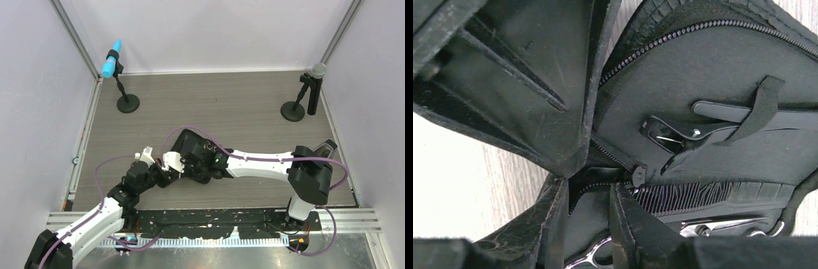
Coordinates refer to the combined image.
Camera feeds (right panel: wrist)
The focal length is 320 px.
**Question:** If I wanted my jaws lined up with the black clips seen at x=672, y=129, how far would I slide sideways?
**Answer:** Right: 1.6 inches.

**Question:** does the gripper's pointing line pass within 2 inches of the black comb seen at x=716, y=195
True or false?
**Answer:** False.

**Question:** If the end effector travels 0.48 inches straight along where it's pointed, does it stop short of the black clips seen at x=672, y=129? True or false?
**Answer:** True.

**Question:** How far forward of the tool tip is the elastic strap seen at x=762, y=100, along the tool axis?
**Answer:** 1.7 inches.

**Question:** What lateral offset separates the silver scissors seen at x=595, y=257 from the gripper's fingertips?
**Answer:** Right: 0.1 inches.

